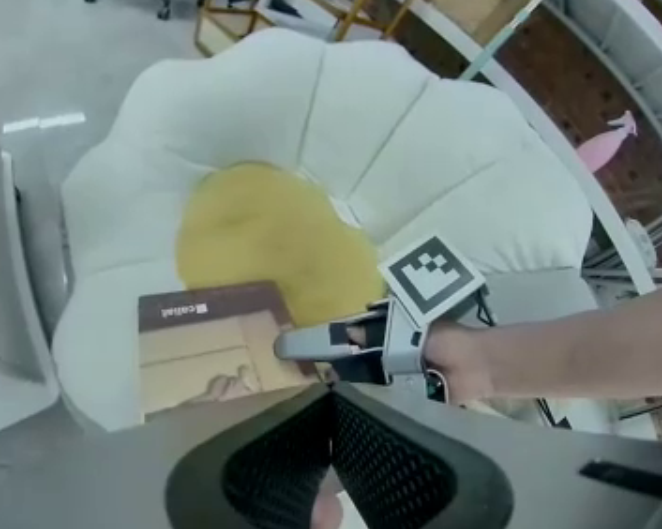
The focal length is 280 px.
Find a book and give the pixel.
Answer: (209,347)
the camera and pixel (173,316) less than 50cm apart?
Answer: yes
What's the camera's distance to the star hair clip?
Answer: can't see any star hair clip
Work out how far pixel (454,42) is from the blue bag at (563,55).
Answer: blue bag not found
